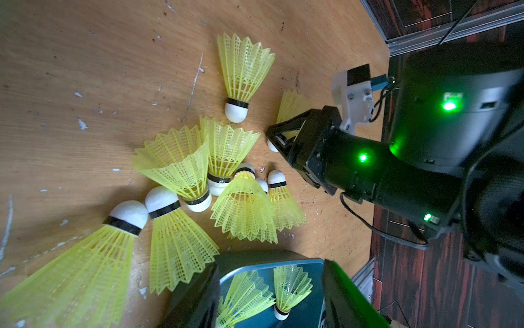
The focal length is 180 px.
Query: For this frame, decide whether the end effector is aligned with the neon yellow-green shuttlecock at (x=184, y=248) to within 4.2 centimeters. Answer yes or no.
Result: No.
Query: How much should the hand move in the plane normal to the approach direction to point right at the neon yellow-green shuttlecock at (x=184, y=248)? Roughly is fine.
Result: Left: 7 centimeters; down: 5 centimeters.
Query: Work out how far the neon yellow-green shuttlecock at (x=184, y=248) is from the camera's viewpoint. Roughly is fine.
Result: Roughly 17 centimeters.
